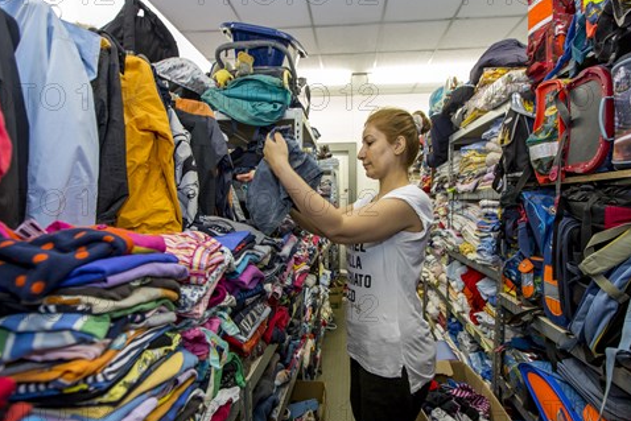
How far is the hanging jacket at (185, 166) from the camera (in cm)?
112.0
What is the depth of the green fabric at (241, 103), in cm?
149.6
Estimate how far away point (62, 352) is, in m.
0.462
